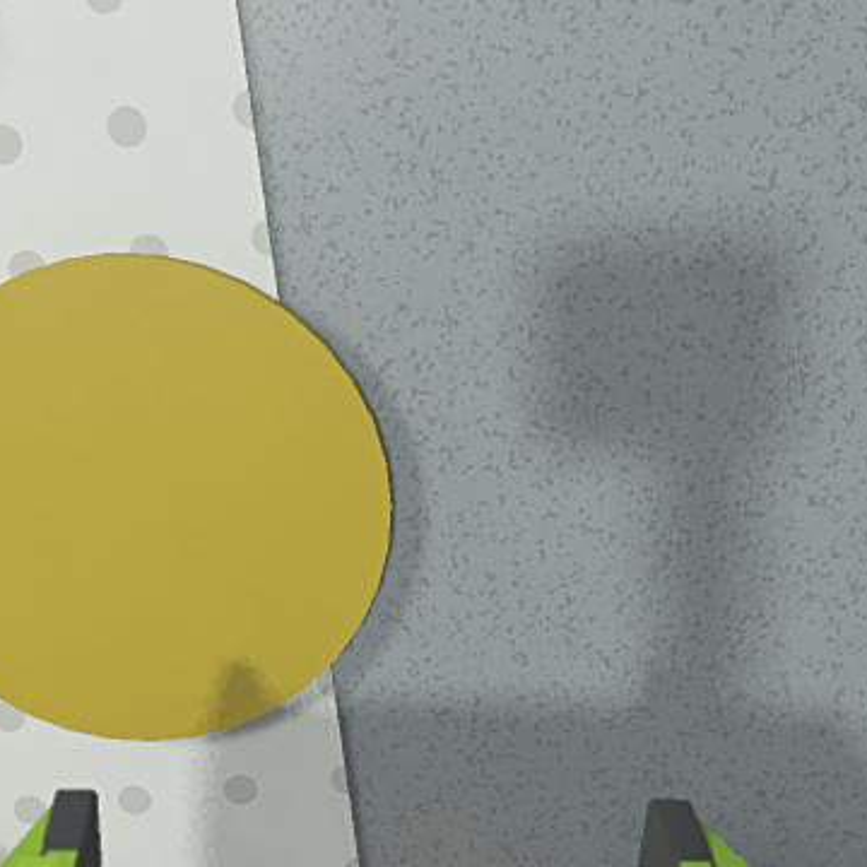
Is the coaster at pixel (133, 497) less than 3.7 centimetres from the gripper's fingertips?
no
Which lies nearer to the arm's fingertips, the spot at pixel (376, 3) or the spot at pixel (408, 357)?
That's the spot at pixel (408, 357).
